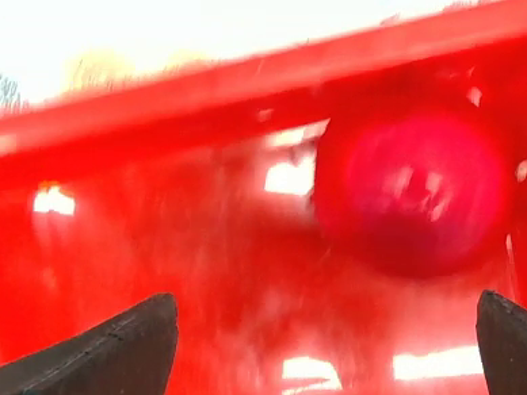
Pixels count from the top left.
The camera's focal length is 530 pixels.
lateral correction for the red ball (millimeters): right: 29
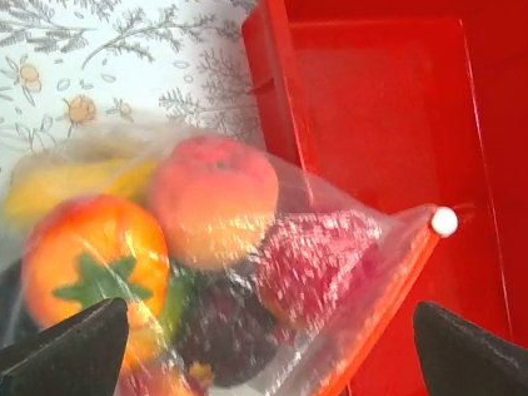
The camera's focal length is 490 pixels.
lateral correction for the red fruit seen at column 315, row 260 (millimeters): right: 24
